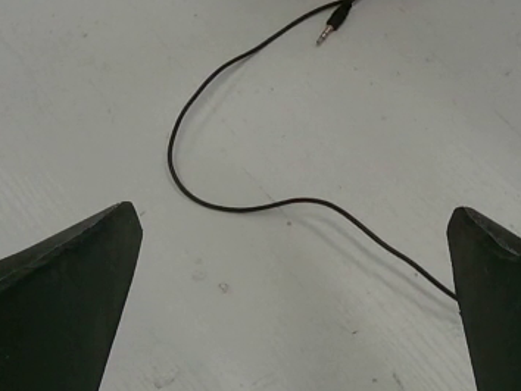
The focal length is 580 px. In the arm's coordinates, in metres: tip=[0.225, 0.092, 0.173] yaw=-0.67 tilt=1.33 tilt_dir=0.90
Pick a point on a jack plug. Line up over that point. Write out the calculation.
Jack plug: pixel (331, 22)
Spot straight below the gripper: (312, 322)
Gap right in the picture ~ 0.011 m
Gap up in the picture ~ 0.182 m
Picture right, in the arm's axes = (cos(yaw), sin(yaw)) = (cos(-0.67), sin(-0.67)) = (0.784, -0.621)
Picture up, in the arm's axes = (-sin(yaw), cos(yaw)) = (0.621, 0.784)
Move = gap right * picture right + gap up * picture up = 0.011 * (0.784, -0.621) + 0.182 * (0.621, 0.784) = (0.122, 0.136) m
New position = tip + move = (0.225, 0.092) + (0.122, 0.136) = (0.347, 0.228) m
Distance to move = sqrt(0.122**2 + 0.136**2) = 0.183 m
Lined up to begin with (within 0.02 m)? 0.183 >= 0.02, so no
